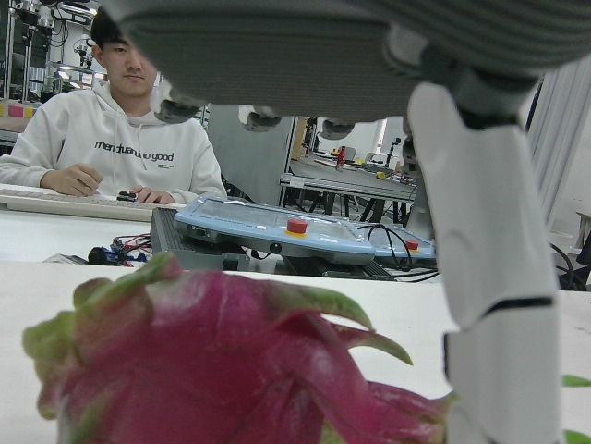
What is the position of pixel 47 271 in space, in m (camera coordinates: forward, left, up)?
(0.383, 0.224, -0.046)

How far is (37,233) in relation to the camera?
70.6cm

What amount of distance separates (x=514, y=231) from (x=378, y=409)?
8.4 cm

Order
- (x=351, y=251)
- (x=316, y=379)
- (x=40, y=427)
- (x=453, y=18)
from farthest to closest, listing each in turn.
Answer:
(x=351, y=251)
(x=40, y=427)
(x=316, y=379)
(x=453, y=18)

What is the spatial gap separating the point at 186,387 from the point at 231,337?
0.063ft

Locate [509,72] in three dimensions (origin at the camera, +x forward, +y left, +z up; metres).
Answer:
(0.067, -0.033, 0.023)

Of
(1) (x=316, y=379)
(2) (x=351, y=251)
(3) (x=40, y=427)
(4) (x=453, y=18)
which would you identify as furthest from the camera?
(2) (x=351, y=251)

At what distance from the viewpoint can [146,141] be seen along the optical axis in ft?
4.186

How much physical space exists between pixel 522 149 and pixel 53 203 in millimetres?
902

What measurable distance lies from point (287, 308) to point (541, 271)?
82mm

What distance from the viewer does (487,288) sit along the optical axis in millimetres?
70

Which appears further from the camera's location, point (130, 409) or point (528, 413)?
point (130, 409)

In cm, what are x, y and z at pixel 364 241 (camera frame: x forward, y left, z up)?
(67.0, -10.6, -3.4)

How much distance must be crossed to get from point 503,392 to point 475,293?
1.6cm

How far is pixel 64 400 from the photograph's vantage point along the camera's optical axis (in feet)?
0.435

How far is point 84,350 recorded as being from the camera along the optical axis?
136 mm

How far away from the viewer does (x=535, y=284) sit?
0.068 m

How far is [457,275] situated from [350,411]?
0.227ft

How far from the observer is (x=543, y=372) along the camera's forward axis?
0.068 m

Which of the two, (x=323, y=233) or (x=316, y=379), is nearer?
(x=316, y=379)

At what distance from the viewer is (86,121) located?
121.3 centimetres

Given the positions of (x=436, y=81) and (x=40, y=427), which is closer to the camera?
(x=436, y=81)

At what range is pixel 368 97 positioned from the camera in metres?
0.099
